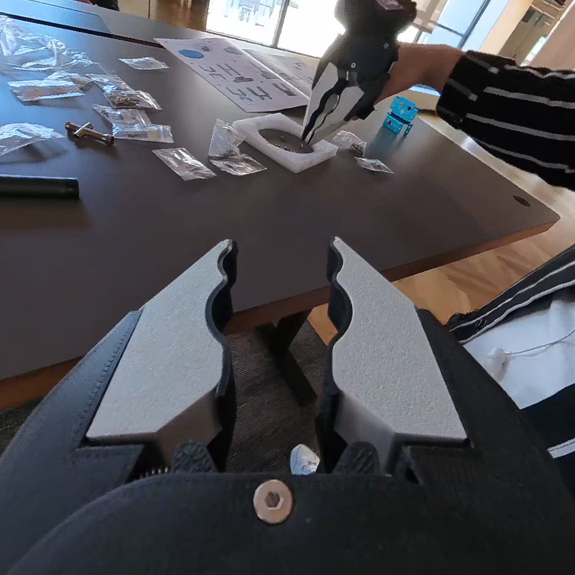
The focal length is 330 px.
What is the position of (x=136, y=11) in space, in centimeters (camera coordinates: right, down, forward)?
(-115.1, -211.5, 240.5)

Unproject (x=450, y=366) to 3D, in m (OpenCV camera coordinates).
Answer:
(0.038, 0.018, 0.078)

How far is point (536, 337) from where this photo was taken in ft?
0.800

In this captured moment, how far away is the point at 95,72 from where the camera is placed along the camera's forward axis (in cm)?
42.8

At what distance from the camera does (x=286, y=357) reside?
4.790 feet

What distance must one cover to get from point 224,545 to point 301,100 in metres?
0.672

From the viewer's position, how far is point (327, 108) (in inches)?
18.34

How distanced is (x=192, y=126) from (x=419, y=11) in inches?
224.52

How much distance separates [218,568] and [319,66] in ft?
1.664

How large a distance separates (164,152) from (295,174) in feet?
0.524

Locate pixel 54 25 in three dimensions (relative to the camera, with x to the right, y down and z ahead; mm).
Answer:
(-368, -415, 497)

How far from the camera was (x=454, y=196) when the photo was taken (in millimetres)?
548

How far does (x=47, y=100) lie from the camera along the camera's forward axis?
1.142 ft

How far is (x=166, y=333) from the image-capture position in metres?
0.086

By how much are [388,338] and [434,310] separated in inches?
84.75

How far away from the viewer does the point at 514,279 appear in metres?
2.707

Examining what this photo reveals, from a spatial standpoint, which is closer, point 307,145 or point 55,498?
point 55,498

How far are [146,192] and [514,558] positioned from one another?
12.85 inches

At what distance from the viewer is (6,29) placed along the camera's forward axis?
0.384 m
